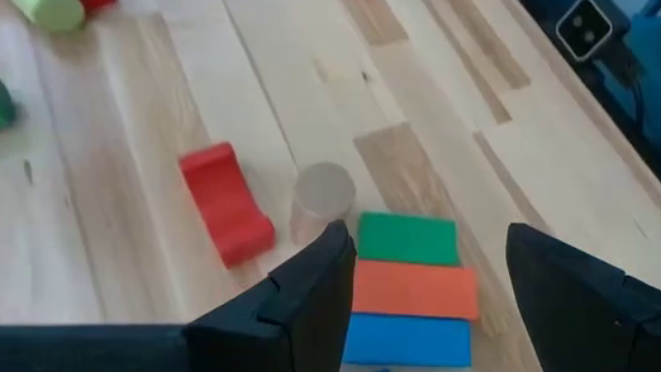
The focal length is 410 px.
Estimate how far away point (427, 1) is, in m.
0.38
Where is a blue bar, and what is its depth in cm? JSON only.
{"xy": [408, 339], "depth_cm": 22.1}
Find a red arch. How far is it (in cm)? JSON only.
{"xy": [224, 200], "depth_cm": 23.3}
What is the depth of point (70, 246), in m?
0.21
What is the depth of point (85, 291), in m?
0.21
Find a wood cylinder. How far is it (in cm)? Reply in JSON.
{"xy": [322, 199], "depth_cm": 19.7}
